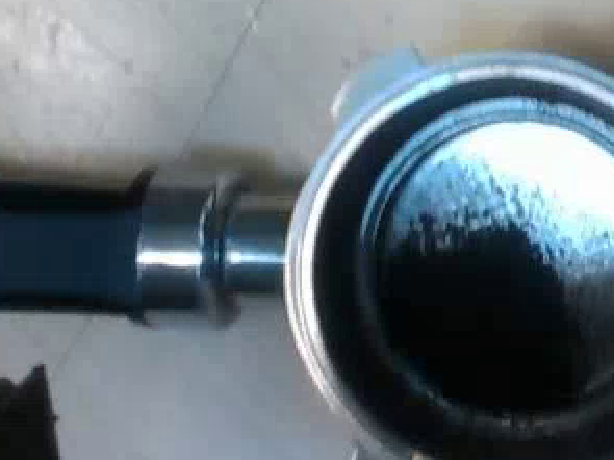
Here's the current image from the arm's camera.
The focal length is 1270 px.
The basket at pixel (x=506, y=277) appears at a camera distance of 7.1 inches.
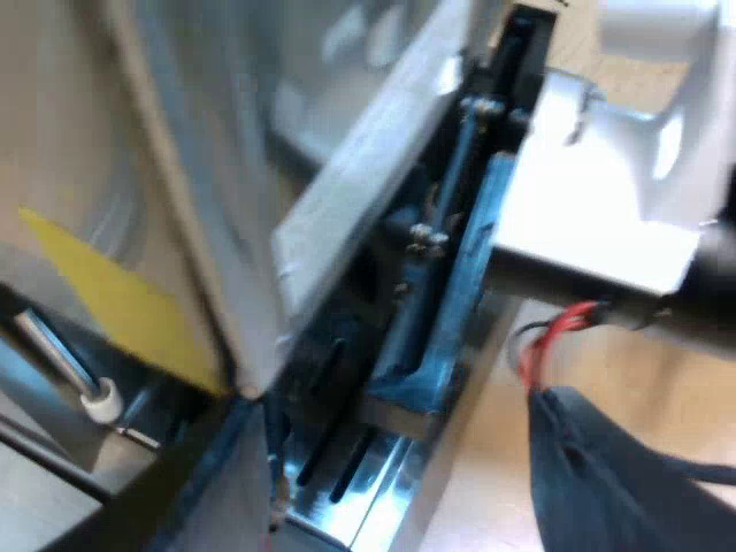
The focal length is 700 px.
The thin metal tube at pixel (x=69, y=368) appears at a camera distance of 9.4 inches.
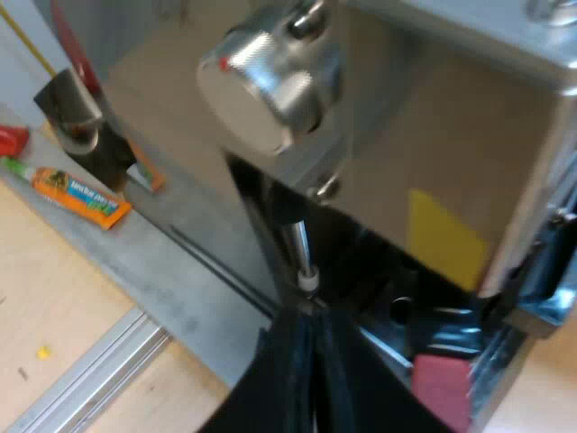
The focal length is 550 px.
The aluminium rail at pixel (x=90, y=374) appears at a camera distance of 15.2 inches.
